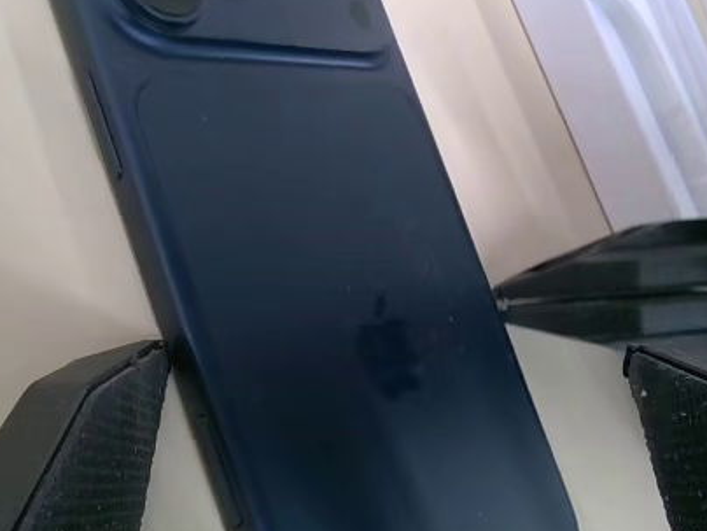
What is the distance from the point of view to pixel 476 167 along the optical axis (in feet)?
0.587

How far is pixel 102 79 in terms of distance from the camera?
0.334ft

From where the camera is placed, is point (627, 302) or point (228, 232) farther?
point (627, 302)

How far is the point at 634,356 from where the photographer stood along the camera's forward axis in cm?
9.9

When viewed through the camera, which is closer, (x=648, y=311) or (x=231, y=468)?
(x=231, y=468)

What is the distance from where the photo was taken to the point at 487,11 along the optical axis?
0.686 feet

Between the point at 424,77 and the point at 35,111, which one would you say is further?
the point at 424,77

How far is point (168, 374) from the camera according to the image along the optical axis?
0.103 m

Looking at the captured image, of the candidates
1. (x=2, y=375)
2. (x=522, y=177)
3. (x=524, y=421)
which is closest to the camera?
(x=2, y=375)

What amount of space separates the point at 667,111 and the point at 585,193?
0.062 metres

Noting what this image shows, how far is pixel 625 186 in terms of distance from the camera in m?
0.213

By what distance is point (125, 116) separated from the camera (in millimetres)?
102

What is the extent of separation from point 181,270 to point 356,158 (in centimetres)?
4.6

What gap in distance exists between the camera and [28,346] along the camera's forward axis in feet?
0.304

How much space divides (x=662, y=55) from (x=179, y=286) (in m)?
0.219

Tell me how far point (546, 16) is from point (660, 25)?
7.8cm

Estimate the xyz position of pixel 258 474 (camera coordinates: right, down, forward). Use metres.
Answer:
(-0.013, 0.029, 0.095)

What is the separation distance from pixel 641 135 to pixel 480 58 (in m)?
0.054

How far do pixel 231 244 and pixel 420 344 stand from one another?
4.2 cm

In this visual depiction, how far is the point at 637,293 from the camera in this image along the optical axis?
0.488 ft

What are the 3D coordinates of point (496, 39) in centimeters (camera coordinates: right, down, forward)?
(4.2, -6.6, 20.8)

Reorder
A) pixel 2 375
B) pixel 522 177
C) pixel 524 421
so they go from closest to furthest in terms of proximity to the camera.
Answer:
pixel 2 375
pixel 524 421
pixel 522 177

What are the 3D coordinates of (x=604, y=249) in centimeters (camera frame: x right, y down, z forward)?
(5.3, -0.3, 14.7)
